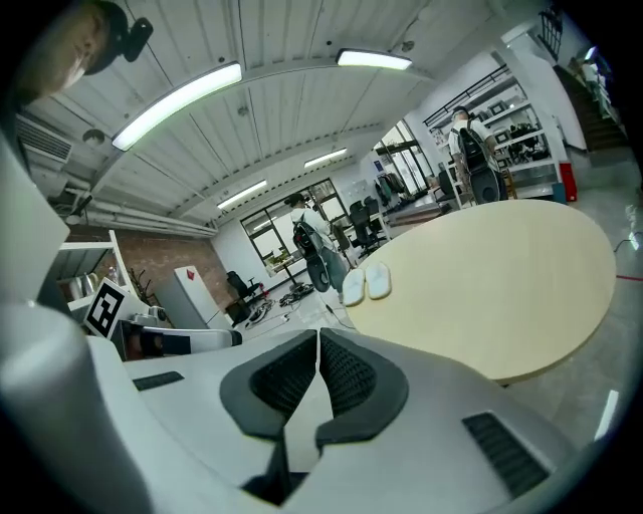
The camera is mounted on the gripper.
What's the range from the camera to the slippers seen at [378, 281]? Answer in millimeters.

519 millimeters

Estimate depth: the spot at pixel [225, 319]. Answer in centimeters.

215.1 centimeters

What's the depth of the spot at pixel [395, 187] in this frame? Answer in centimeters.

504.6 centimeters

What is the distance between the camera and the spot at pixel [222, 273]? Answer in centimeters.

408.3 centimeters

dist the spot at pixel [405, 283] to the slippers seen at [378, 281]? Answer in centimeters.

9.9 centimeters

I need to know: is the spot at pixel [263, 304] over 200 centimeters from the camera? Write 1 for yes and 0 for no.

1

